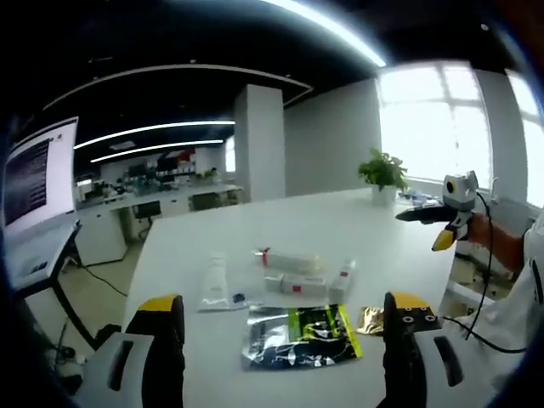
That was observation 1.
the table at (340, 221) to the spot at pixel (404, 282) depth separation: 44.0 cm
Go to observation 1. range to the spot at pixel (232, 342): 19.7 cm
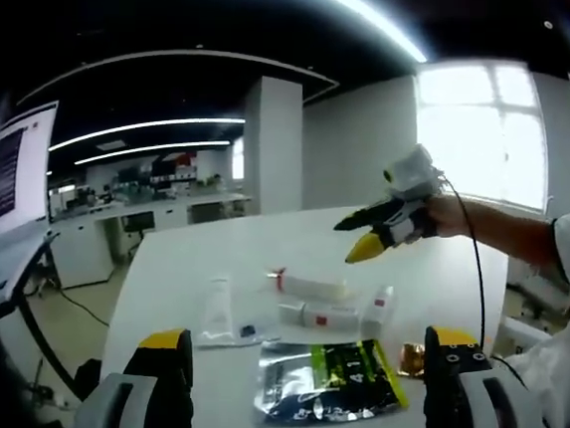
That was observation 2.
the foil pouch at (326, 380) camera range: 16.9 cm
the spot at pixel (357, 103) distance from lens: 282.5 cm
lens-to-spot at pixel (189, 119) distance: 404.9 cm
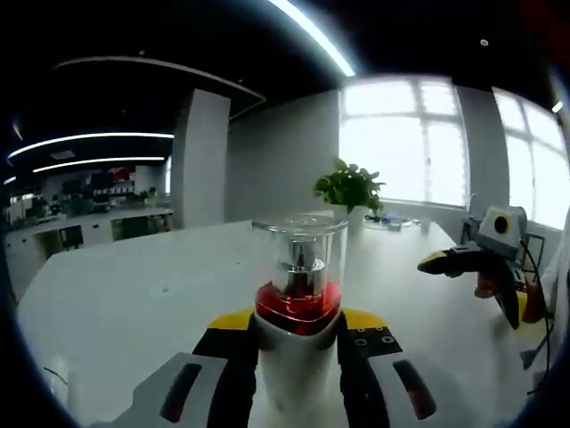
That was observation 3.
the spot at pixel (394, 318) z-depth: 22.7 cm
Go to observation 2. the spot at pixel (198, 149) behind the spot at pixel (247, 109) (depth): 187.9 cm
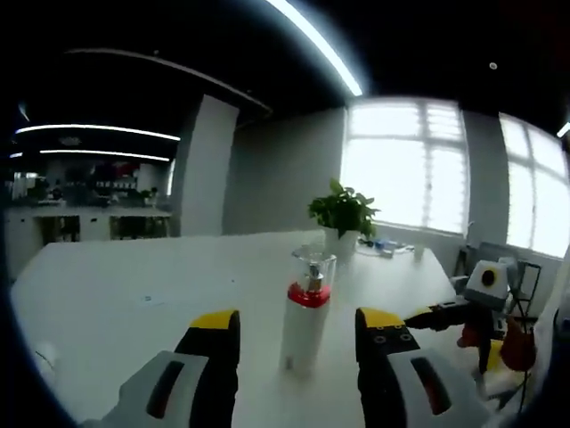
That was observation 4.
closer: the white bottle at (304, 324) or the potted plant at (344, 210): The white bottle
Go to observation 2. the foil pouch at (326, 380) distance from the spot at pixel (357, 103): 344.5 cm
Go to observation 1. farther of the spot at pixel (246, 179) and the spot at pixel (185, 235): The spot at pixel (246, 179)
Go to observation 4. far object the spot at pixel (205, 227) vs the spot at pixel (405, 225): The spot at pixel (205, 227)
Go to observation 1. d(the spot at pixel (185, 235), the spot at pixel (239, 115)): 295.6 cm
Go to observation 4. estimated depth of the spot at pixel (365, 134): 223.3 cm
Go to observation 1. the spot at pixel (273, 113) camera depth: 282.0 cm
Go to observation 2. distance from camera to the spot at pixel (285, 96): 284.1 cm
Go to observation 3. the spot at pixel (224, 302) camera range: 27.2 cm
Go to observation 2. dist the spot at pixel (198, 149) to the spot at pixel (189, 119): 102.4 cm
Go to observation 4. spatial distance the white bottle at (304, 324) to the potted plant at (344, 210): 74.8 cm
